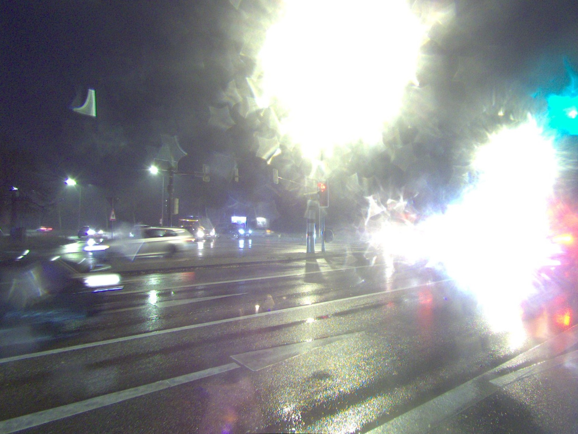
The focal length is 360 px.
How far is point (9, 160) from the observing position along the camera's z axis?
31.1 metres

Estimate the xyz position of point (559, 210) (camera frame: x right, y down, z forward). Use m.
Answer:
(7.33, -0.17, 9.56)

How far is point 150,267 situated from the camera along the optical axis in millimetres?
11229

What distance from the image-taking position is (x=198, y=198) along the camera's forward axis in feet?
193

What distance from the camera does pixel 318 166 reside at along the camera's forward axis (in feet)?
57.2

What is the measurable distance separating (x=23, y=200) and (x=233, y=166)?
18418 millimetres

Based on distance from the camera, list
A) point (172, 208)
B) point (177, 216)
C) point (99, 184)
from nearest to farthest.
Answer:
1. point (172, 208)
2. point (177, 216)
3. point (99, 184)

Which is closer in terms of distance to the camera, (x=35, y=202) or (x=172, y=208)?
(x=172, y=208)

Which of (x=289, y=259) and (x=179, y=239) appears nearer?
(x=289, y=259)

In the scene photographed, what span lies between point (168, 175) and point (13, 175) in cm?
1764

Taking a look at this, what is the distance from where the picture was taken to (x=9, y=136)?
38901 mm

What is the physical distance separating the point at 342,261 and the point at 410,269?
3032mm

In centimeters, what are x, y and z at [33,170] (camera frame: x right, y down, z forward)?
(-2330, -410, 3273)

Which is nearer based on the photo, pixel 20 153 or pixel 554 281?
pixel 554 281

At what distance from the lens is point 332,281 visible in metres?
8.52

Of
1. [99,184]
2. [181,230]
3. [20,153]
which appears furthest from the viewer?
[99,184]

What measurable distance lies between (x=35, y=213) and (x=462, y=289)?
115ft

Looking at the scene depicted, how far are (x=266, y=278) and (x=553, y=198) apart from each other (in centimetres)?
807

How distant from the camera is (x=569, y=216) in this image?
9440mm

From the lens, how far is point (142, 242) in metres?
16.0

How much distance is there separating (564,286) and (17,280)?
1163 cm

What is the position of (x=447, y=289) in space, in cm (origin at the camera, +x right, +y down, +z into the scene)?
(345, 152, 773)

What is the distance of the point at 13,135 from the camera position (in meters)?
38.0
